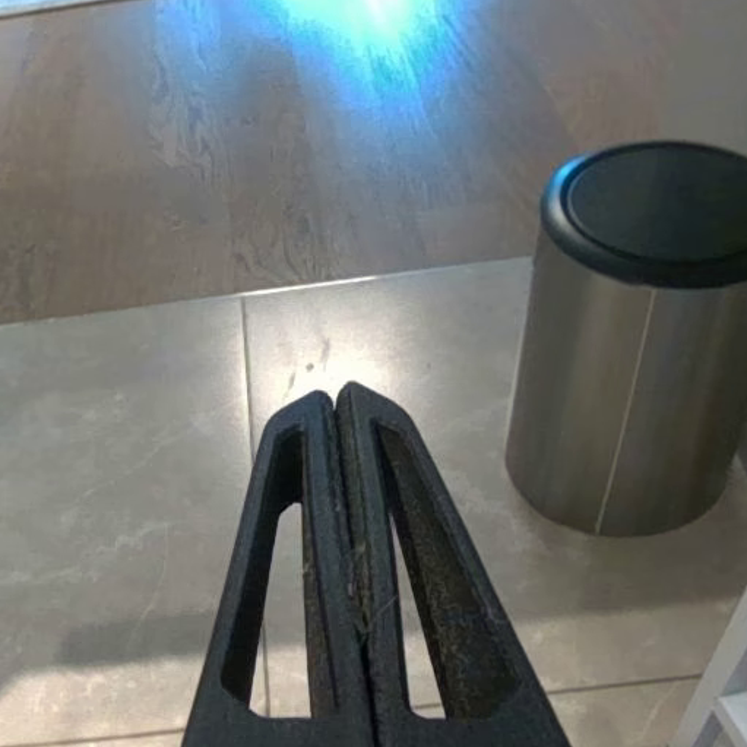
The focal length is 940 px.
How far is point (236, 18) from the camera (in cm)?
171.4
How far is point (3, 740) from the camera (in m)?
0.84
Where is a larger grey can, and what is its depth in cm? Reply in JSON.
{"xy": [658, 336], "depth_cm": 73.9}
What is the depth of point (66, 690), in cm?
86.5
